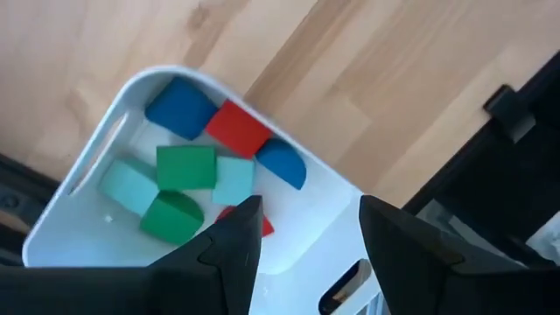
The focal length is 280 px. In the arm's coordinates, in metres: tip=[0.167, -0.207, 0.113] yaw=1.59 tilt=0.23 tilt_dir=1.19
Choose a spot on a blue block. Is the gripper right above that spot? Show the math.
Blue block: at (181, 109)
Spot straight below the gripper: (267, 130)
Offset right in the picture ≈ -0.054 m
Offset up in the picture ≈ 0.017 m
Picture right, in the arm's axes = (cos(yaw), sin(yaw)) = (cos(1.59), sin(1.59)) = (-0.019, 1.000)
Picture up, in the arm's axes = (-sin(yaw), cos(yaw)) = (-1.000, -0.019)
Move = offset right × picture right + offset up × picture up = -0.054 × (-0.019, 1.000) + 0.017 × (-1.000, -0.019) = (-0.016, -0.054) m
Target = tip + move = (0.167, -0.207) + (-0.016, -0.054) = (0.151, -0.261) m
Length of the move = √((-0.016)² + (-0.054)²) = 0.056 m
Lined up (within 0.02 m)? 0.056 ≥ 0.02, so no
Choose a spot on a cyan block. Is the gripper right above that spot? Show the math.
Cyan block: at (129, 185)
Spot straight below the gripper: (267, 130)
Offset right in the picture ≈ -0.099 m
Offset up in the picture ≈ -0.036 m
Picture right, in the arm's axes = (cos(yaw), sin(yaw)) = (cos(1.59), sin(1.59)) = (-0.019, 1.000)
Picture up, in the arm's axes = (-sin(yaw), cos(yaw)) = (-1.000, -0.019)
Move = offset right × picture right + offset up × picture up = -0.099 × (-0.019, 1.000) + (-0.036) × (-1.000, -0.019) = (0.038, -0.098) m
Target = tip + move = (0.167, -0.207) + (0.038, -0.098) = (0.205, -0.305) m
Length of the move = √(0.038² + (-0.098)²) = 0.105 m
Lined up (within 0.02 m)? 0.105 ≥ 0.02, so no
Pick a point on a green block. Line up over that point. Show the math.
Green block: at (187, 161)
Spot straight below the gripper: (267, 130)
Offset right in the picture ≈ -0.055 m
Offset up in the picture ≈ -0.020 m
Picture right, in the arm's axes = (cos(yaw), sin(yaw)) = (cos(1.59), sin(1.59)) = (-0.019, 1.000)
Picture up, in the arm's axes = (-sin(yaw), cos(yaw)) = (-1.000, -0.019)
Move = offset right × picture right + offset up × picture up = -0.055 × (-0.019, 1.000) + (-0.020) × (-1.000, -0.019) = (0.021, -0.055) m
Target = tip + move = (0.167, -0.207) + (0.021, -0.055) = (0.188, -0.262) m
Length of the move = √(0.021² + (-0.055)²) = 0.059 m
Lined up to begin with (within 0.02 m)? 0.059 ≥ 0.02, so no
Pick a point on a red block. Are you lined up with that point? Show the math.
Red block: at (236, 129)
Spot straight below the gripper: (267, 130)
Offset right in the picture ≈ -0.021 m
Offset up in the picture ≈ 0.001 m
Picture right, in the arm's axes = (cos(yaw), sin(yaw)) = (cos(1.59), sin(1.59)) = (-0.019, 1.000)
Picture up, in the arm's axes = (-sin(yaw), cos(yaw)) = (-1.000, -0.019)
Move = offset right × picture right + offset up × picture up = -0.021 × (-0.019, 1.000) + 0.001 × (-1.000, -0.019) = (-0.001, -0.021) m
Target = tip + move = (0.167, -0.207) + (-0.001, -0.021) = (0.166, -0.228) m
Length of the move = √((-0.001)² + (-0.021)²) = 0.021 m
Lined up (within 0.02 m)? 0.021 ≥ 0.02, so no
